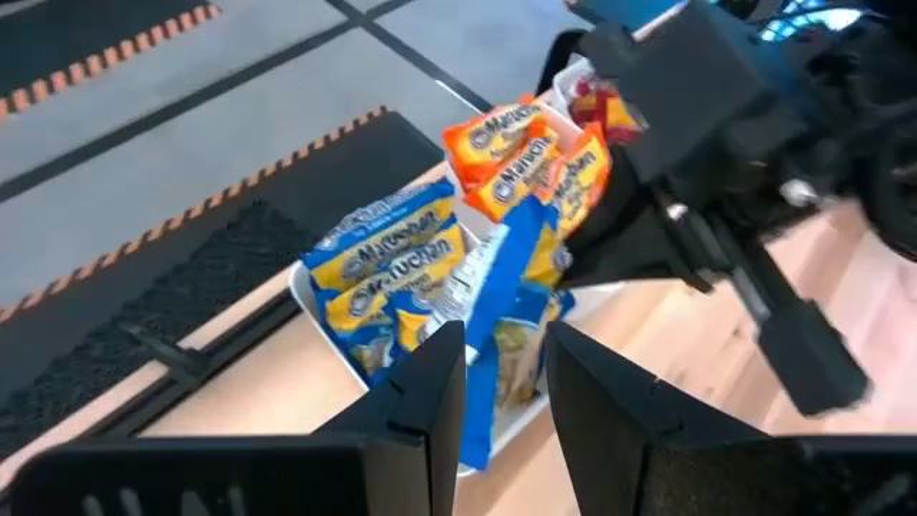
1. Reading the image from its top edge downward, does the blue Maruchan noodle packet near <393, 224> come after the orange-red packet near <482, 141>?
Yes.
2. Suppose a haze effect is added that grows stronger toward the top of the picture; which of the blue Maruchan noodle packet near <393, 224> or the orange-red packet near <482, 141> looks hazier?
The orange-red packet.
